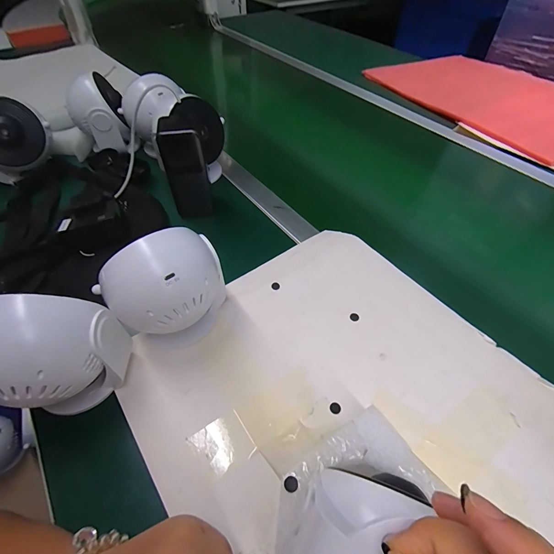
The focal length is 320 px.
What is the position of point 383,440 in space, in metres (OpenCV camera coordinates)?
(0.084, 0.128, 0.252)

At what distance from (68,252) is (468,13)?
2.29 metres

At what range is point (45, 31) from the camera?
103.0 cm

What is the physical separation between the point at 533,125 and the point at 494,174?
0.31m

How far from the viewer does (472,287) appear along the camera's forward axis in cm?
127.6

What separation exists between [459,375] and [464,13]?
221.4cm

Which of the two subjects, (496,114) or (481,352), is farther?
(496,114)

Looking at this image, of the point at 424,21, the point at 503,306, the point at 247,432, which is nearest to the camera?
the point at 247,432

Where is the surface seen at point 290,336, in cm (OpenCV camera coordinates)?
(1.5, 6.7, 35.9)

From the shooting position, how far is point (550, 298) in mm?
1135

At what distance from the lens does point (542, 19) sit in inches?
32.03

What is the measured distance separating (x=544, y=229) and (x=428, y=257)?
0.37 metres

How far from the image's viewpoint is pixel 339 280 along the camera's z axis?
1.332 ft

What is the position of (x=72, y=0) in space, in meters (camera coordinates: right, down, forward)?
(-0.546, -0.737, 0.854)

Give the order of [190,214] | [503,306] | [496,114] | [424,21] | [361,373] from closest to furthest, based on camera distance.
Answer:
1. [361,373]
2. [190,214]
3. [496,114]
4. [503,306]
5. [424,21]

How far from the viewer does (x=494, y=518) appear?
10.2 cm

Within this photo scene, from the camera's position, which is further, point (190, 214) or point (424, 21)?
point (424, 21)

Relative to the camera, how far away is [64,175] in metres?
0.54

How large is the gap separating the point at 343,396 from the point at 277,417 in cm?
6.7

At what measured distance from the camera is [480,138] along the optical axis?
2.205 feet

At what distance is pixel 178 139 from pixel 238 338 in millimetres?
254

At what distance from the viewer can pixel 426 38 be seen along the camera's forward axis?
6.055ft
